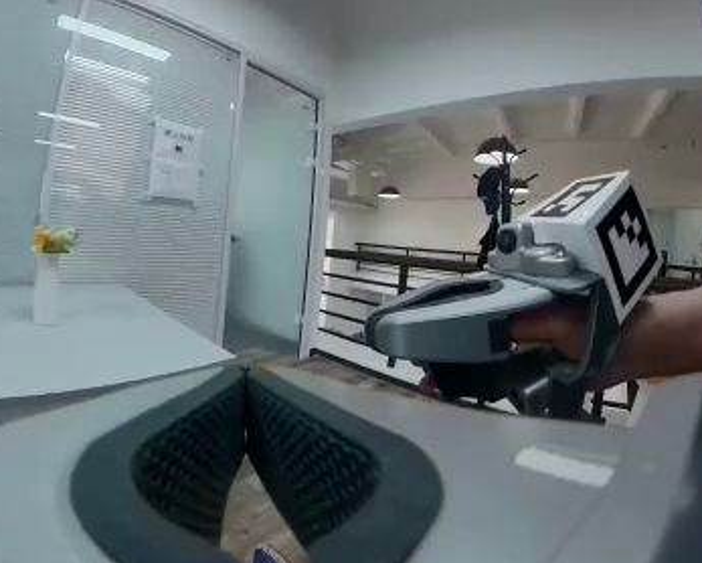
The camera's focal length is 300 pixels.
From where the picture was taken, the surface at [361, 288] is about 287 cm away.
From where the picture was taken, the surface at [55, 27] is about 67 cm away.
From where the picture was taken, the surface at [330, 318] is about 307 cm away.
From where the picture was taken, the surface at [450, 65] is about 209 cm away.
